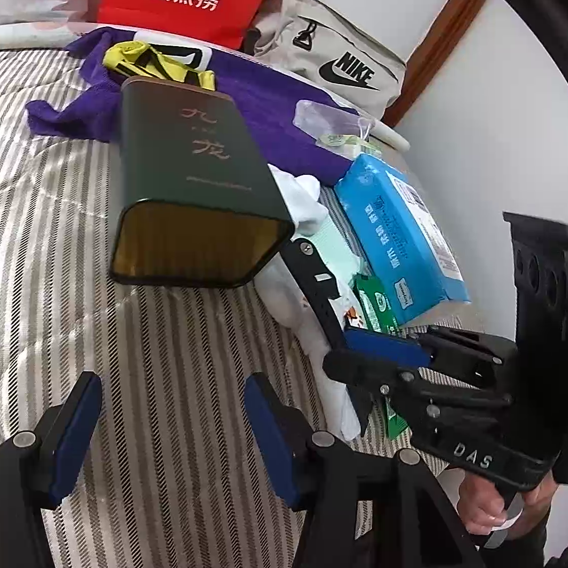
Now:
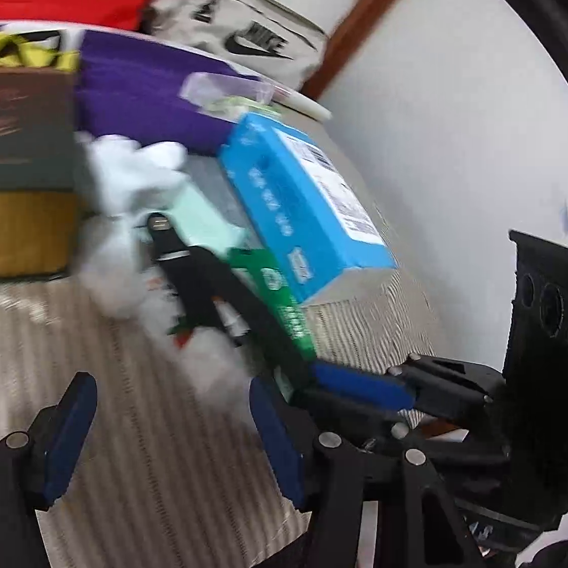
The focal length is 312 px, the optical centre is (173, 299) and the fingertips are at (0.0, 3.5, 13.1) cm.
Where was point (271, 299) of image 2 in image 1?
[381, 319]
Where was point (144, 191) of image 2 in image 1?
[304, 221]
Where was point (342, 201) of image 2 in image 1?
[436, 242]
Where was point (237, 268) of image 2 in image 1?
[359, 291]
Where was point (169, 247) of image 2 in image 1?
[317, 270]
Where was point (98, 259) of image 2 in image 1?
[267, 274]
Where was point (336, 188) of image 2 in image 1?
[431, 229]
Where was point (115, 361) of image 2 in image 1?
[281, 363]
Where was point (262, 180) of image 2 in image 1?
[376, 217]
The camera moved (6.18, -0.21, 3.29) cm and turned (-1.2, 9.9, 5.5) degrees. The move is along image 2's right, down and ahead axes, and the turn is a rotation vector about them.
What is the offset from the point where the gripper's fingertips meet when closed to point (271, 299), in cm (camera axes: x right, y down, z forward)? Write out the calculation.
Same point in image 1: (381, 319)
Lens distortion: too large to triangulate
Estimated depth: about 19.5 cm
Right of the camera: about 6.4 cm
Down from the camera: about 0.0 cm
Offset = (right, down, depth) - fingertips = (6.4, 0.0, 19.5) - (0.0, 3.5, 13.1) = (6.4, -3.5, 6.4) cm
Between the fingers? no
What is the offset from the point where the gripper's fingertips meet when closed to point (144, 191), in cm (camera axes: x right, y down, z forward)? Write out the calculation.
Same point in image 1: (304, 221)
Lens distortion: too large to triangulate
Estimated depth: about 15.8 cm
Right of the camera: about -1.5 cm
Down from the camera: about -5.7 cm
Offset = (right, down, depth) - fingertips = (-1.5, -5.7, 15.8) - (0.0, 3.5, 13.1) = (-1.5, -9.2, 2.7) cm
Between the fingers? no
